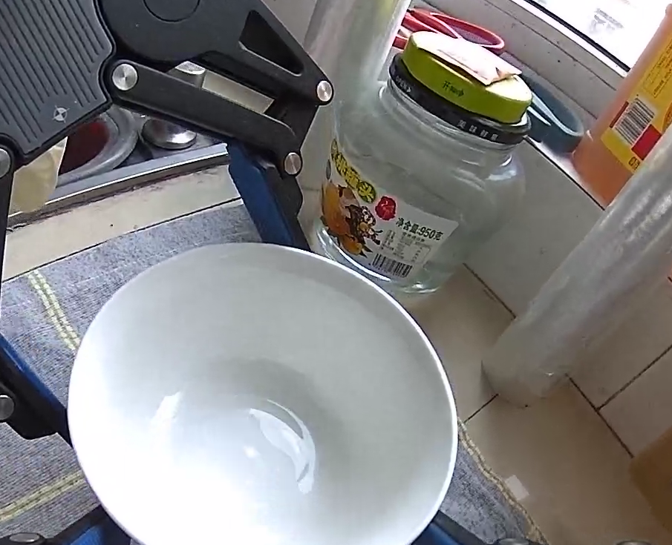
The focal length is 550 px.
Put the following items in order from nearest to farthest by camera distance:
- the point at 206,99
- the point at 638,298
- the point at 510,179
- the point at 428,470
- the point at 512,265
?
the point at 428,470 → the point at 206,99 → the point at 638,298 → the point at 510,179 → the point at 512,265

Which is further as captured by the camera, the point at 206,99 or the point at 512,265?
the point at 512,265

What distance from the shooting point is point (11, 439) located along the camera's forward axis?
7.98 inches

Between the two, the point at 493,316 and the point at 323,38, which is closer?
the point at 323,38

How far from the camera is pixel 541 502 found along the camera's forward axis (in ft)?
0.922

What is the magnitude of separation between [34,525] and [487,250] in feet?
1.067

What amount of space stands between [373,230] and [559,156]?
141mm

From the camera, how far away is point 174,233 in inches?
12.70

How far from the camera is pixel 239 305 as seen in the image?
0.163 metres

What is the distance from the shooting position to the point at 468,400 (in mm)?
315

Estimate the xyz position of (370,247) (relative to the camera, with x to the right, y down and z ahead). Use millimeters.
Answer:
(20, -15, 321)

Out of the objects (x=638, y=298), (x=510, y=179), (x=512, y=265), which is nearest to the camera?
(x=638, y=298)

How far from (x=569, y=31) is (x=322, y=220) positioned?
28.5 centimetres

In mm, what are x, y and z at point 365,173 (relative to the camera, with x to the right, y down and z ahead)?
(16, -53, 295)

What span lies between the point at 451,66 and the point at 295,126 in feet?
0.391

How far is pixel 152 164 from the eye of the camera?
1.155ft

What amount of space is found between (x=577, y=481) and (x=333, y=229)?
0.213 m

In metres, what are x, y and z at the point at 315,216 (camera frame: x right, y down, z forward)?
(-0.013, -0.036, 0.364)

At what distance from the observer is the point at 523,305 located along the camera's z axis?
378 millimetres

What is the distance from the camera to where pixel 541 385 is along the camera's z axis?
1.035 feet

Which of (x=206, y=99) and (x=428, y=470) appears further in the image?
(x=206, y=99)

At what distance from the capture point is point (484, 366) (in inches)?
13.23

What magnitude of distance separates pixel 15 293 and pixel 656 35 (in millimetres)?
397
